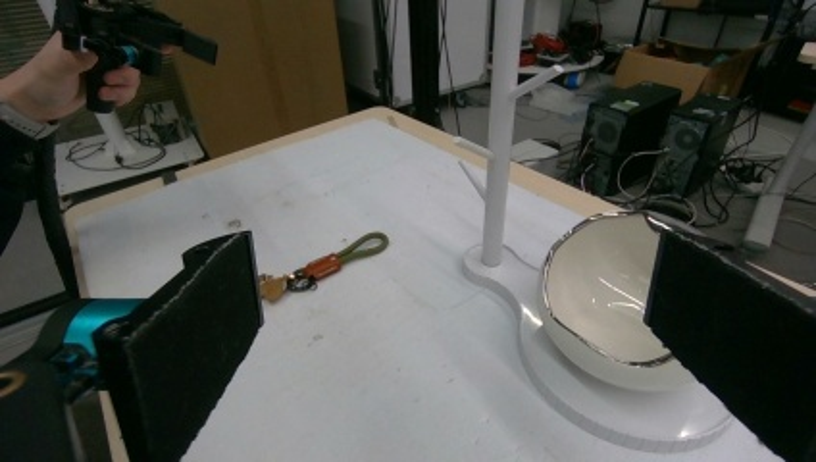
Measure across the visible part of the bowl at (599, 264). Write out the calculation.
Real size ≈ 12.8 cm
Opposite edges: (600, 216), (623, 386)
Size in the image = √((623 − 600)² + (386 − 216)²) = 172 px
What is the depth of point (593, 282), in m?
0.351
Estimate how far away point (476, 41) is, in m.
2.633
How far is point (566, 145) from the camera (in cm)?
209.2
